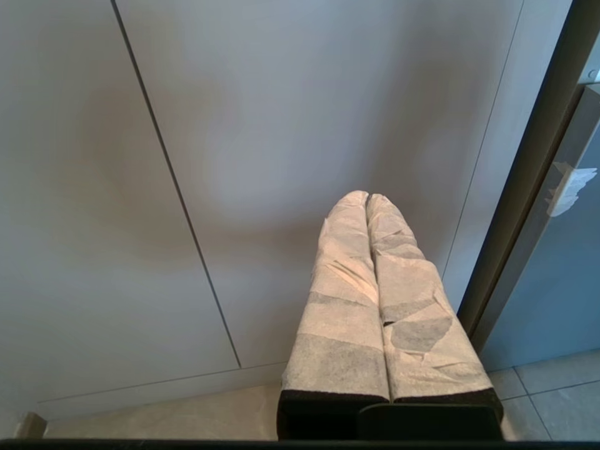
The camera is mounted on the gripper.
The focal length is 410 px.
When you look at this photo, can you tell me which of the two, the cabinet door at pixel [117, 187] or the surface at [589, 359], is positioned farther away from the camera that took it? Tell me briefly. It would be the surface at [589, 359].
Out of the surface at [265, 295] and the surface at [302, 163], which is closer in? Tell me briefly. The surface at [302, 163] is closest.
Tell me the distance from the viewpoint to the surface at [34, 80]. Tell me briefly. Around 44.8 cm.
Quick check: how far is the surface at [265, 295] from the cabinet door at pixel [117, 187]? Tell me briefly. Close to 34.2 cm.
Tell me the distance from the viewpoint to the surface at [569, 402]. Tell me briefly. Approximately 98.0 cm.
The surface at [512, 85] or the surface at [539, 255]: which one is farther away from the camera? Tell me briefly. The surface at [539, 255] is the more distant one.
